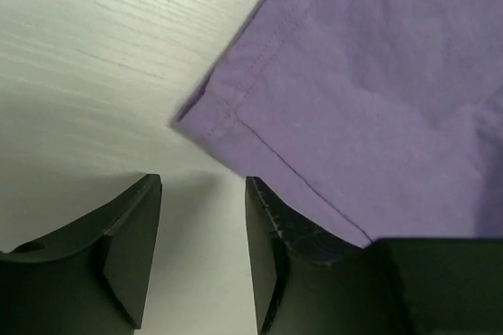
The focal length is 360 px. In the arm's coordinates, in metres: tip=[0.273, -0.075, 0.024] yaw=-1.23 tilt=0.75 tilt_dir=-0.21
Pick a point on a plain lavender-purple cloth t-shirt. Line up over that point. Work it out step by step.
Plain lavender-purple cloth t-shirt: pixel (359, 94)
Going straight down, the gripper lands at: (187, 172)
Gap right in the image ≈ 0.100 m
Gap up in the image ≈ 0.029 m
Image right, in the arm's axes = (cos(yaw), sin(yaw)) = (cos(-1.23), sin(-1.23)) = (0.334, -0.942)
Image up, in the arm's axes = (-sin(yaw), cos(yaw)) = (0.942, 0.334)
Move = gap right · image right + gap up · image up = 0.100 · (0.334, -0.942) + 0.029 · (0.942, 0.334) = (0.061, -0.085) m
New position = tip + move = (0.273, -0.075) + (0.061, -0.085) = (0.334, -0.160) m
Distance to move = √(0.061² + (-0.085)²) = 0.105 m
Lined up to begin with (within 0.02 m)? 0.105 ≥ 0.02, so no
